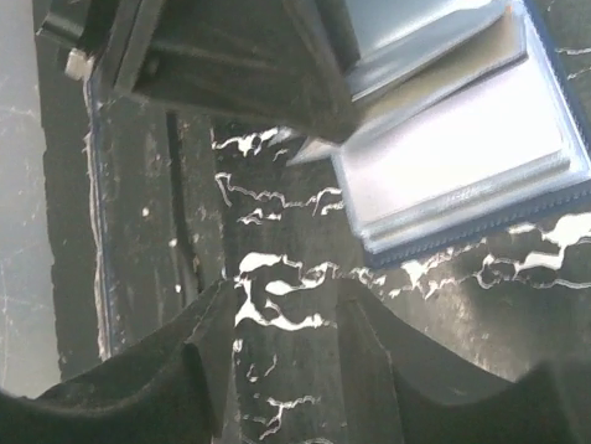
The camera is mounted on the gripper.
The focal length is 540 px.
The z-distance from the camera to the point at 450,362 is 8 cm.
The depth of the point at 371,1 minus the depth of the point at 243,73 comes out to 4 cm.
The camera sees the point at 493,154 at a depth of 20 cm.
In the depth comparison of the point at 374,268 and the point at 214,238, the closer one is the point at 374,268.
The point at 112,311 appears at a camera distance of 35 cm.
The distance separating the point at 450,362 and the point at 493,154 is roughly 13 cm.
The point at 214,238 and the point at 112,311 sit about 10 cm from each other.
